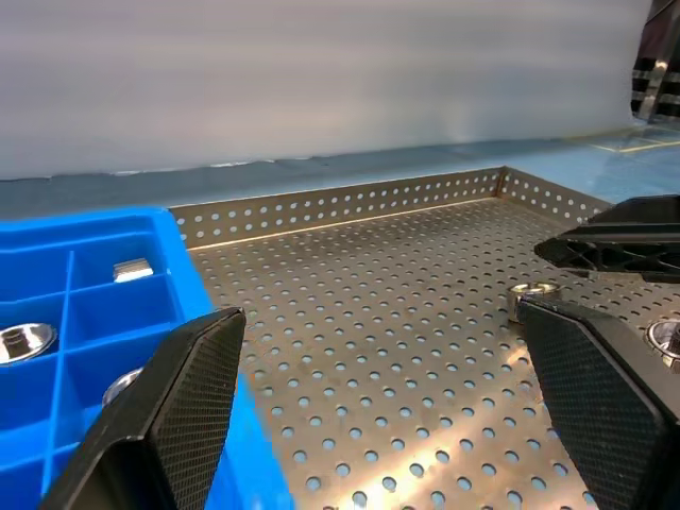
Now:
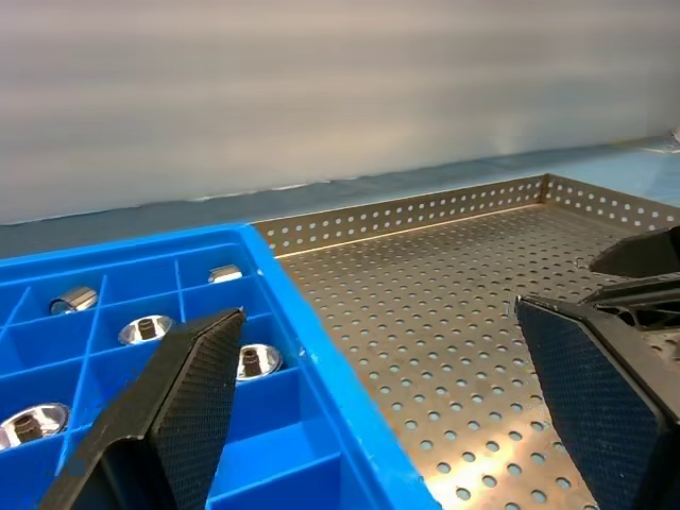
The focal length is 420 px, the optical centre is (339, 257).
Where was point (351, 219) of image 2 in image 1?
[293, 206]
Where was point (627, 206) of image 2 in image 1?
[583, 206]
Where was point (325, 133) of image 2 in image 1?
[272, 106]
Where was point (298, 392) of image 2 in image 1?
hidden
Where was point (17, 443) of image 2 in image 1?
out of view
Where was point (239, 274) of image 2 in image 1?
[149, 271]
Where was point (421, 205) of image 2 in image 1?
[371, 194]
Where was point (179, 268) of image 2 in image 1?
[73, 261]
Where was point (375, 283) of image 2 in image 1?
[315, 282]
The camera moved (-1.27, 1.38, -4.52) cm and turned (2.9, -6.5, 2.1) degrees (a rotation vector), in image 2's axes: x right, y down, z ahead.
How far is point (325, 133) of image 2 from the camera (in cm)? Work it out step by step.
Same point in image 1: (272, 106)
Lens distortion: small
With the camera's turn undone = (272, 106) rotated by (-2.9, 6.5, -2.1) degrees = (316, 133)
Shift in x = 316 - 325 = -9 px, too small to triangulate
Depth by eye ≈ 62.6 cm
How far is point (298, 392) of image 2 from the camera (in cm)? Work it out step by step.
Same point in image 1: hidden, so can't triangulate
Depth by eye ≈ 21.1 cm
